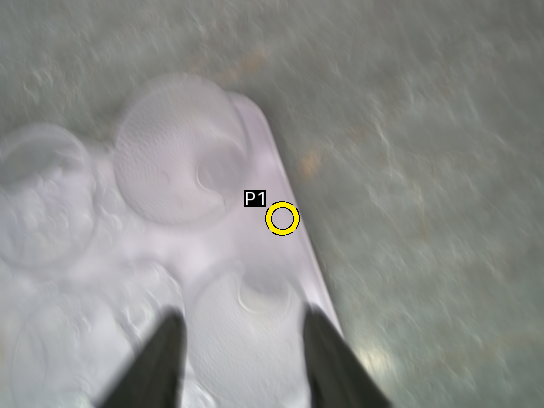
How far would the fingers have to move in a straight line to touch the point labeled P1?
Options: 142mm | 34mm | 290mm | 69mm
142mm
